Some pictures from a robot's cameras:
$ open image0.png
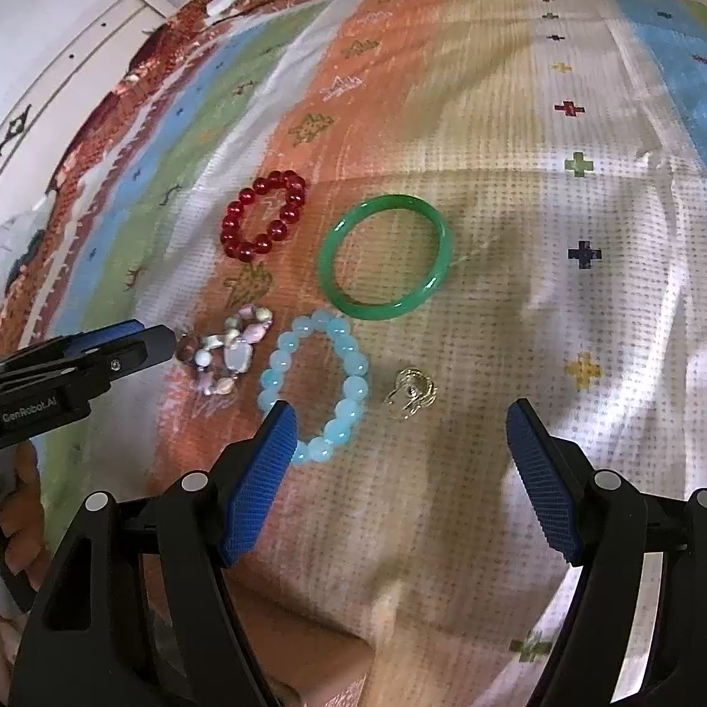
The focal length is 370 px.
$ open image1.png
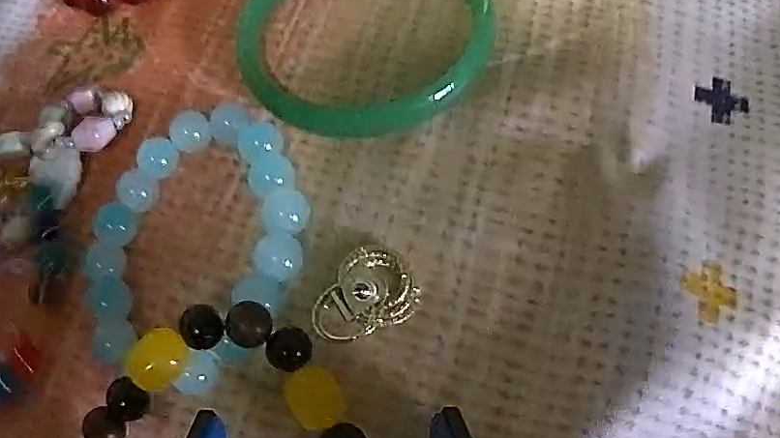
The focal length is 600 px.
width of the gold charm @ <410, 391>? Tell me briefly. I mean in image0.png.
About 1.9 cm.
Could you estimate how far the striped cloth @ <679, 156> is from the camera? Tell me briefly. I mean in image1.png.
The striped cloth @ <679, 156> sits about 12.9 cm away.
